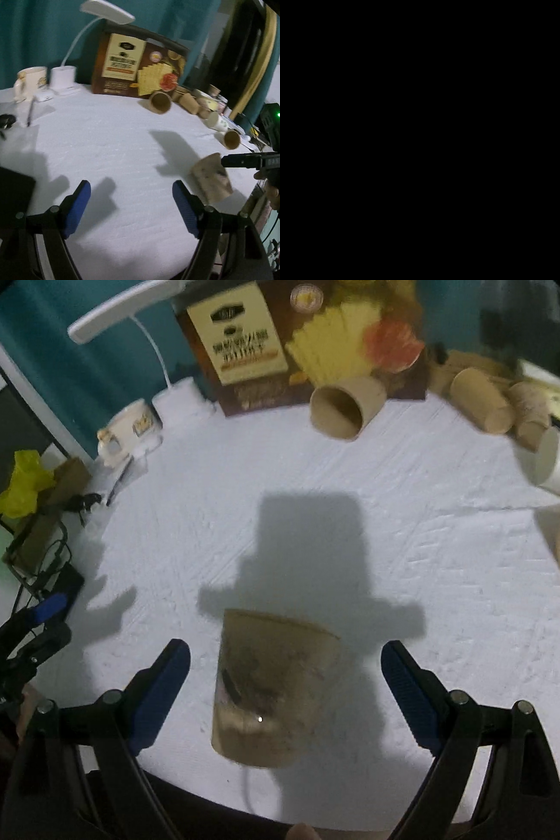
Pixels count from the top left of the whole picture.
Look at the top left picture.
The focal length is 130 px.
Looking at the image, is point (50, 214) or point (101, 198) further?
point (101, 198)

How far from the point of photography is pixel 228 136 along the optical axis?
42.8 centimetres

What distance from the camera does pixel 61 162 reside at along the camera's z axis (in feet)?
0.604

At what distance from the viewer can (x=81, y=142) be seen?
23.2 centimetres

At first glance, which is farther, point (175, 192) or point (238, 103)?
point (238, 103)

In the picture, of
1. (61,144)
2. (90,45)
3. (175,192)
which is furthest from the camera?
(90,45)

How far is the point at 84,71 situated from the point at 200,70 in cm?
123.1

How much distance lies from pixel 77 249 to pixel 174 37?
72.6 centimetres

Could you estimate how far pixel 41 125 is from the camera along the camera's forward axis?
222 mm

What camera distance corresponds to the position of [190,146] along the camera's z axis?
1.140 ft

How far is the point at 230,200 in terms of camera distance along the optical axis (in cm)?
24.0

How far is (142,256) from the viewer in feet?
0.392

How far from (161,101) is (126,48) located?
0.697 feet

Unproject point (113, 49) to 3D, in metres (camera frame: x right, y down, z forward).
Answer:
(-0.075, -0.275, 0.328)

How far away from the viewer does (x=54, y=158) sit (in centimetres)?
18.3

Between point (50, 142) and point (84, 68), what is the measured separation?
14.94 inches

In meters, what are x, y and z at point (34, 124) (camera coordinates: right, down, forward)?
(-0.225, -0.036, 0.216)

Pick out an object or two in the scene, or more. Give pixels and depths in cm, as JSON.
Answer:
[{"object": "mug", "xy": [31, 82], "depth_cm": 25.1}, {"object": "cracker box", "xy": [139, 67], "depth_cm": 39.9}]
